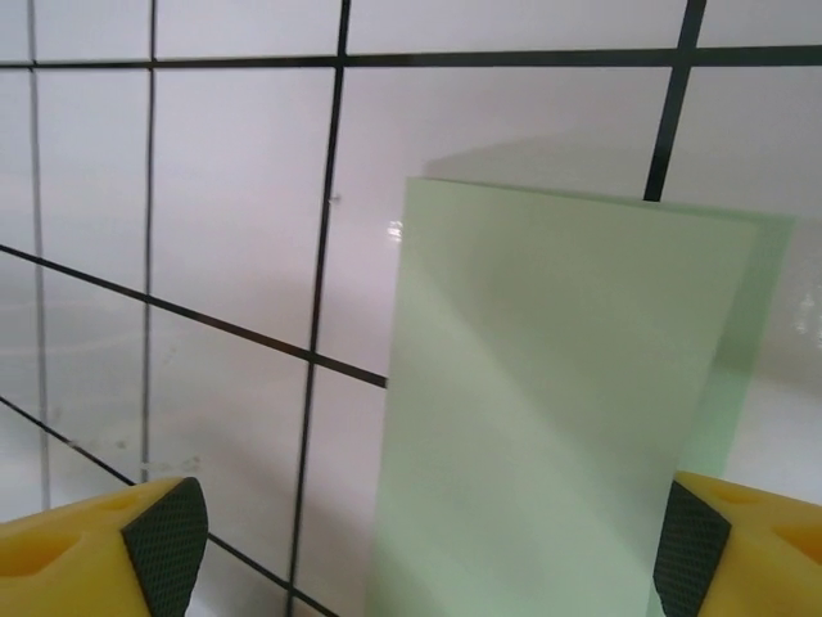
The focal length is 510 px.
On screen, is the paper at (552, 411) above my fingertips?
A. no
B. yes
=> B
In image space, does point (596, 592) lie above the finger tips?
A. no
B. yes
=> A
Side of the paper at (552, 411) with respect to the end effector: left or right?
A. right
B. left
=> A
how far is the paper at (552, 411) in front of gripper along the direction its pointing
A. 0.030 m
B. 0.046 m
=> B
